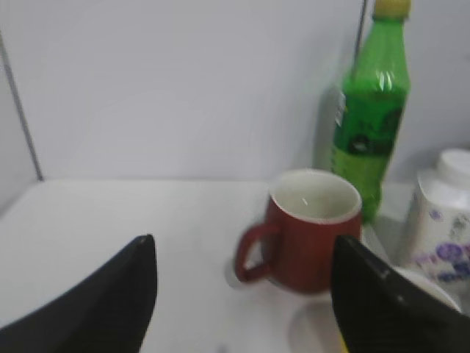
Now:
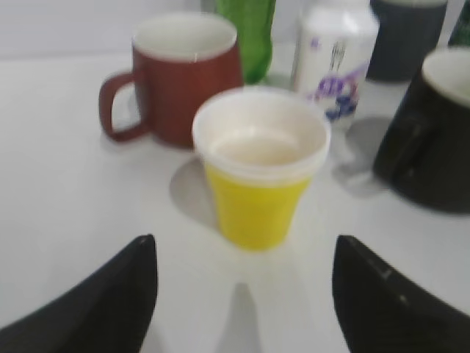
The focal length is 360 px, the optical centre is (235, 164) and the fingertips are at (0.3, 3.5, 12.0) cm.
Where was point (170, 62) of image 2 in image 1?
[301, 220]
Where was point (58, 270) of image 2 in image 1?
out of view
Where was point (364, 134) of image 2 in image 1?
out of view
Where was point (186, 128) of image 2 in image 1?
[307, 278]
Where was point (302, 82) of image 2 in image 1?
[418, 245]
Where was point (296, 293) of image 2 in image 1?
out of view
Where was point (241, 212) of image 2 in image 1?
out of view
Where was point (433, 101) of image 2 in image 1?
out of view
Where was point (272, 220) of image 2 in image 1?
out of view
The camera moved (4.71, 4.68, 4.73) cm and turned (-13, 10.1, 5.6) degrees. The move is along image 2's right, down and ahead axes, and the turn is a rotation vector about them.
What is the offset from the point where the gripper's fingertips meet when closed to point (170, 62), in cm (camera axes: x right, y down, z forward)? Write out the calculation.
Match in image 1: (301, 220)
Lens distortion: small
Without the rotation = (301, 220) rotated by (13, -10.1, -5.6) degrees = (237, 134)
Shift in y = 134 - 62 = 72 px
Pixels from centre = 134 - 164 = -30 px
Depth = (focal length * move down - pixels from centre * move ahead) / shift = (360 * 4.68 - (-30) * 4.73) / 72 = (1684.8 - (-141.9)) / 72 = 1826.7 / 72 = 25.4 cm
Right of the camera = (x - centre x) * depth / focal length = (170 - 235) * 25.4 / 360 = -4.6 cm
Down from the camera = (y - centre y) * depth / focal length = (62 - 164) * 25.4 / 360 = -7.2 cm
From the fingertips = (right, down, depth) - fingertips = (-4.6, -7.2, 25.4) - (0.3, 3.5, 12.0) = (-4.9, -10.7, 13.4) cm
If I closed now, would that point be between the fingertips? no
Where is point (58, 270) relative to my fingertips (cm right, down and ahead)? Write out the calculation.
Match in image 1: out of view, so can't triangulate
Depth by eye ≈ 21.7 cm
Right of the camera ≈ -10.5 cm
Down from the camera ≈ 6.3 cm
From the fingertips = (right, down, depth) - fingertips = (-10.5, 6.3, 21.7) - (0.3, 3.5, 12.0) = (-10.8, 2.8, 9.7) cm
If I closed now, would that point be between the fingertips? no
